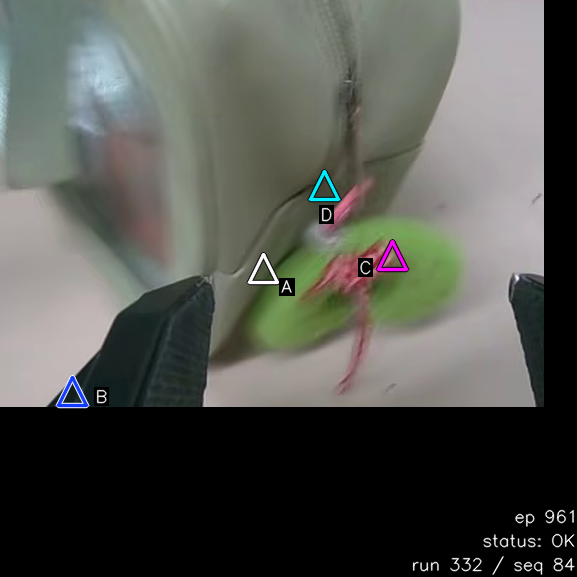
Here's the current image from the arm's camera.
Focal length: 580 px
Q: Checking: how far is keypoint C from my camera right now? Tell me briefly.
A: Its depth is about 183 mm.
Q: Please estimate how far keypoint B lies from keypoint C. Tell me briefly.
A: That's roughly 131 mm.
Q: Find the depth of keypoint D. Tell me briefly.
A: Somewhere near 163 mm.
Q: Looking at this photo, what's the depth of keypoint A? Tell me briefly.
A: Maybe 174 mm.
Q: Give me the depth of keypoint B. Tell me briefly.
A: About 68 mm from the camera.
